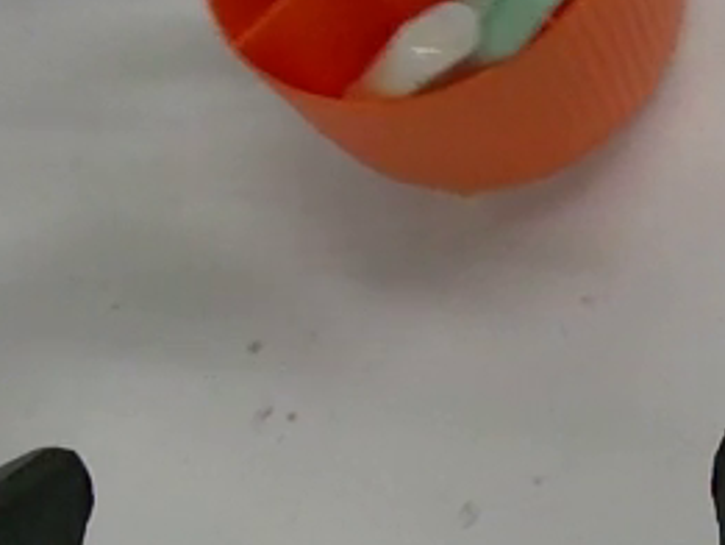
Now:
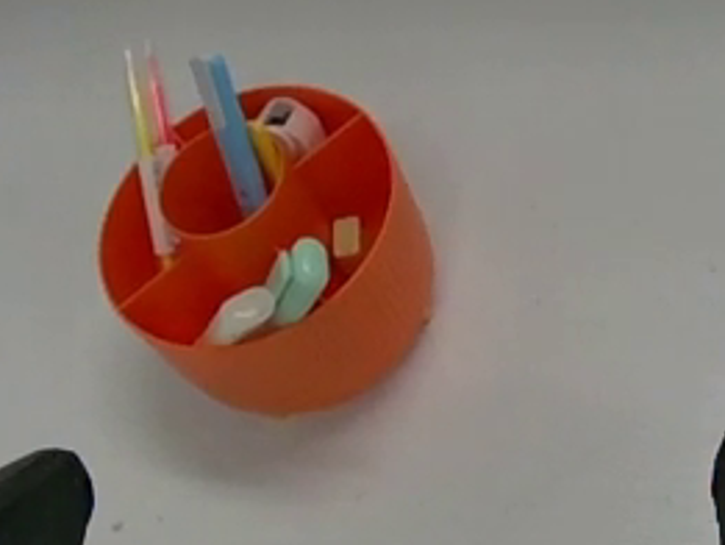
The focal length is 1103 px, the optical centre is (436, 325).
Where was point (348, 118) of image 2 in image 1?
out of view
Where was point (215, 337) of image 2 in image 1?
[382, 85]
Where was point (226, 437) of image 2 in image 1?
[393, 222]
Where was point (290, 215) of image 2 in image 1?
out of view
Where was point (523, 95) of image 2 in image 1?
out of view
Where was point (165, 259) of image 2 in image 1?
out of view
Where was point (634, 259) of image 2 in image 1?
out of view
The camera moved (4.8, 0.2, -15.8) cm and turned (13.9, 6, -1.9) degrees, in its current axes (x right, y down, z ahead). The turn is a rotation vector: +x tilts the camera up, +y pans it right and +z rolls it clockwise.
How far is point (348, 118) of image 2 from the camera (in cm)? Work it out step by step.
Same point in image 1: out of view, so can't triangulate
Estimated depth ≈ 53.5 cm
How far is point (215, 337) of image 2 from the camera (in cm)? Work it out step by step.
Same point in image 1: (382, 85)
Lens distortion: small
Without the rotation = (382, 85) rotated by (-13.9, -6, 1.9) degrees = (271, 352)
Parallax in x = 271 - 215 = 56 px
Pixels from centre = 271 - 436 = -165 px
Depth = (focal length × move right - pixels from centre × move ahead) / parallax = (1103 × 4.8 - (-165) × (-15.8)) / 56 = (5294.4 - 2607) / 56 = 2687.4 / 56 = 48.0 cm
